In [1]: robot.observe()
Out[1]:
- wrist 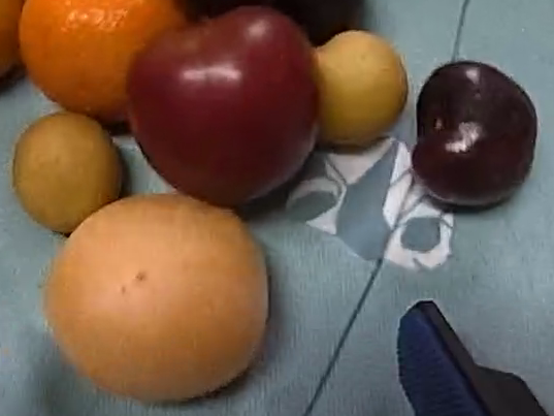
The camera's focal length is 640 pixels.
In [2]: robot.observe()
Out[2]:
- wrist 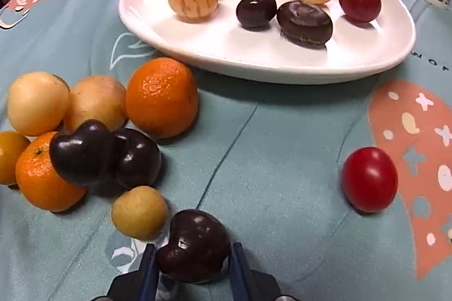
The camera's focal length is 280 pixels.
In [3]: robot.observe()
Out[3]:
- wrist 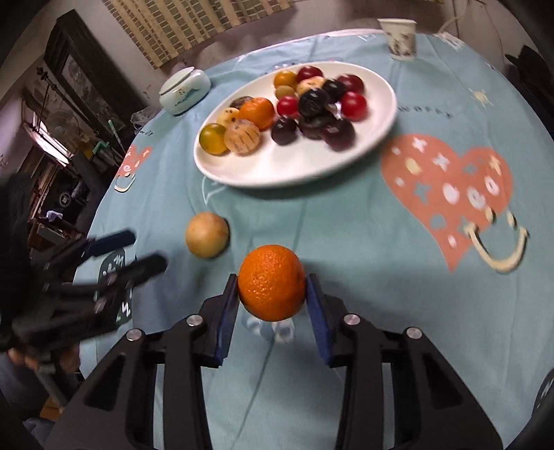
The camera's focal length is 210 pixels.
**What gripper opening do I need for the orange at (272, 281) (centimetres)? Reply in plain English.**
Probably around 3.7 centimetres.

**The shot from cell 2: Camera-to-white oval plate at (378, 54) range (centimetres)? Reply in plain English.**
Somewhere near 15.4 centimetres.

